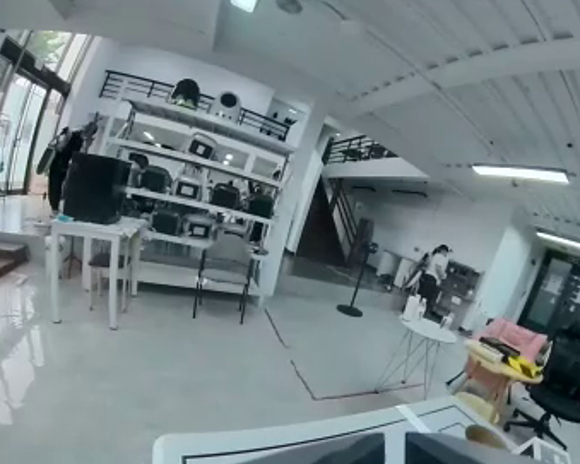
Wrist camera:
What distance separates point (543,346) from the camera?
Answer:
1.65 m
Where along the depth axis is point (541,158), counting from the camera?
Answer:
2.24 m
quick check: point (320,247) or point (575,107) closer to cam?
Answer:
Point (575,107)
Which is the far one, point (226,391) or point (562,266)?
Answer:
Point (562,266)
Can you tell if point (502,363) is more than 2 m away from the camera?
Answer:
No
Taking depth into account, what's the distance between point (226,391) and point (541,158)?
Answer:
4.03 m
